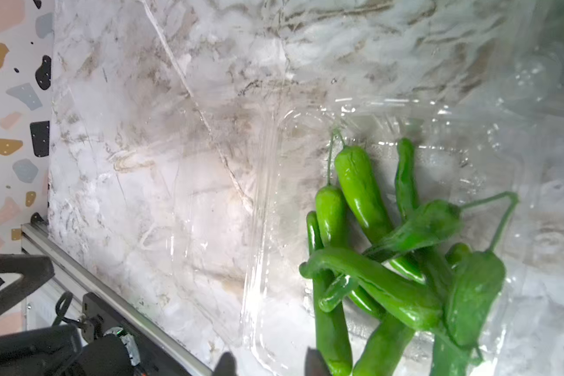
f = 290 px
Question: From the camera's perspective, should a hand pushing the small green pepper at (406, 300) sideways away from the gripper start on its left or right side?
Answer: left

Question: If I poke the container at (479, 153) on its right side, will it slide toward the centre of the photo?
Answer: yes

